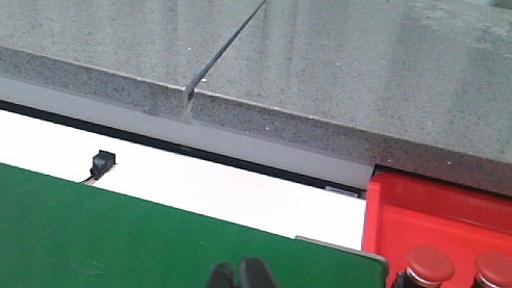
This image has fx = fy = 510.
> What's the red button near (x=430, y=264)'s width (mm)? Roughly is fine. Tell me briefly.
Approximately 35 millimeters.
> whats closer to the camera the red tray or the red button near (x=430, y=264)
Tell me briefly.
Looks like the red button.
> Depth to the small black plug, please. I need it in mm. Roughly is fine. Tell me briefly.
Looks like 593 millimeters.
